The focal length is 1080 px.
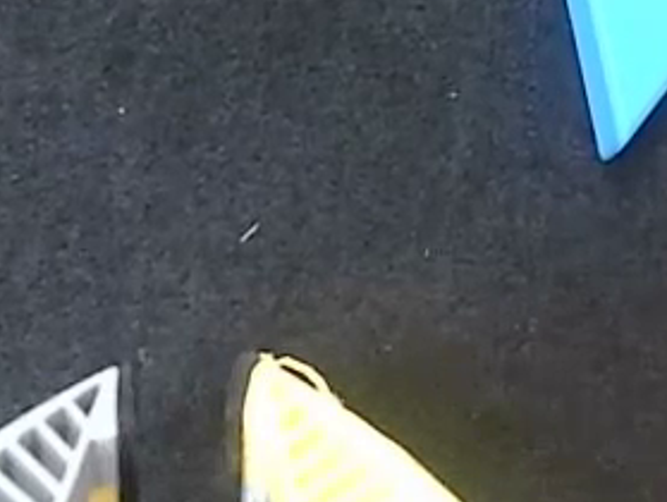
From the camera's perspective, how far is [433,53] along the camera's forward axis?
17.4cm

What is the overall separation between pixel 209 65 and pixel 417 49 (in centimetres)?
3.3

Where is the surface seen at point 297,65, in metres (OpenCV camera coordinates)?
(-0.006, -0.029, 0.170)

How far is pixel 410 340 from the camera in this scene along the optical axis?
0.526 ft

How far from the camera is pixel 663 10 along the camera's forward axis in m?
0.170

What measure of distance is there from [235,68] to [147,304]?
0.040m

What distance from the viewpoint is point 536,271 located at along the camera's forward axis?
16.6cm

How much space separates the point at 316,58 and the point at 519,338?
0.052 m

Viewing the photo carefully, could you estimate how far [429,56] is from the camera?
0.174 m

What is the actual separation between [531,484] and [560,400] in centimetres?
1.3

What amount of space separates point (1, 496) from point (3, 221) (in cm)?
6.3

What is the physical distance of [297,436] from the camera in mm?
123

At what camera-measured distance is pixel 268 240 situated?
161mm

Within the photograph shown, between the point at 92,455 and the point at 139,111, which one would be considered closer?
the point at 92,455

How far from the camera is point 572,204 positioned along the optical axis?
170 millimetres

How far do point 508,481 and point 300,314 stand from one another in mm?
37

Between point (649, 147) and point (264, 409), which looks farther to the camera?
point (649, 147)

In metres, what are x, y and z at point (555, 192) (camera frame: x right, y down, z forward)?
(0.033, -0.009, 0.170)

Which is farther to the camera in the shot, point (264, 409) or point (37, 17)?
point (37, 17)

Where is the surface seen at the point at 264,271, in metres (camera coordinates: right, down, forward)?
(-0.010, 0.003, 0.160)

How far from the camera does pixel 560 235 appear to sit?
16.8 cm
